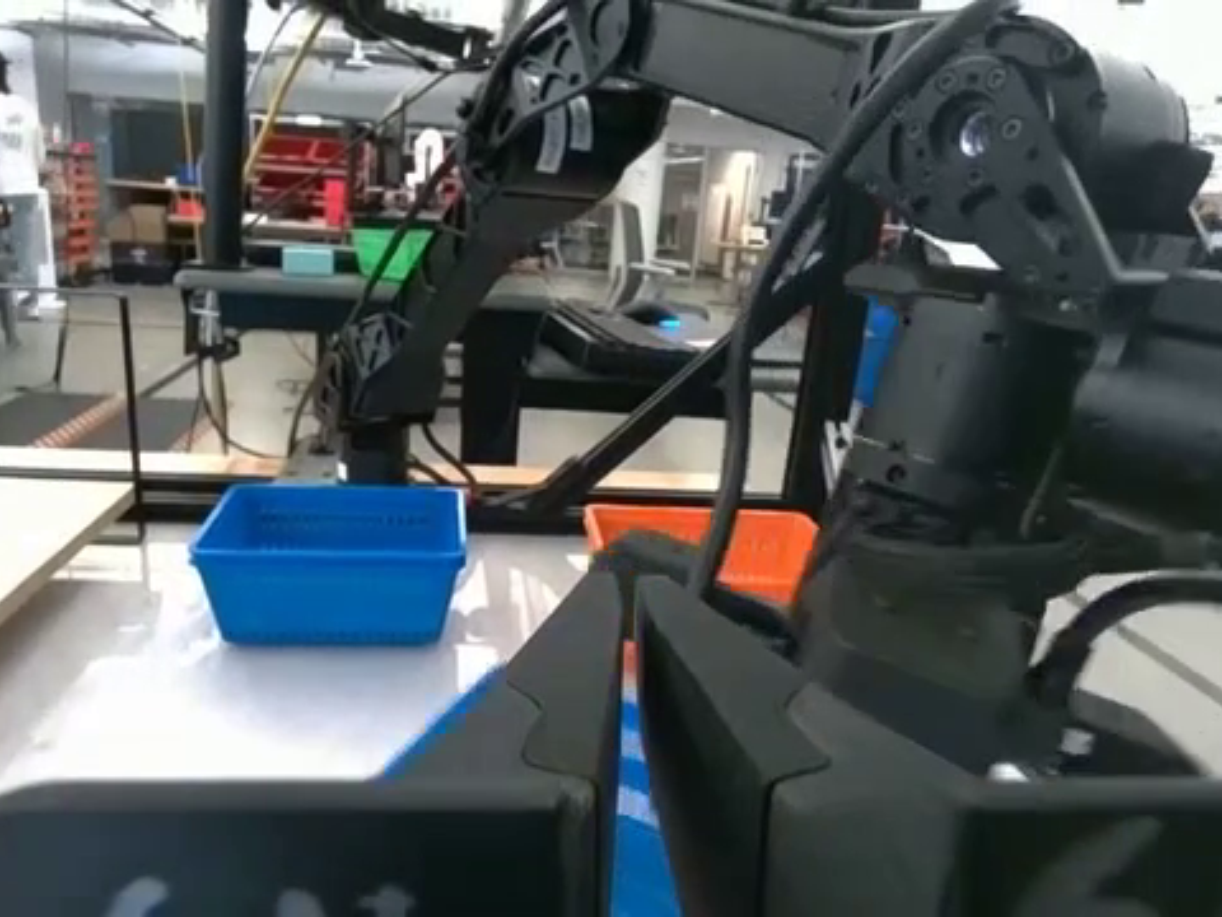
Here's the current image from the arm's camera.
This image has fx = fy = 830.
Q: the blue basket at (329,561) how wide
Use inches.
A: 6 inches.
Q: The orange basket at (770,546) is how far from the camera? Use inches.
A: 23 inches.
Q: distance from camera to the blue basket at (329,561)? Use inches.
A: 18 inches.
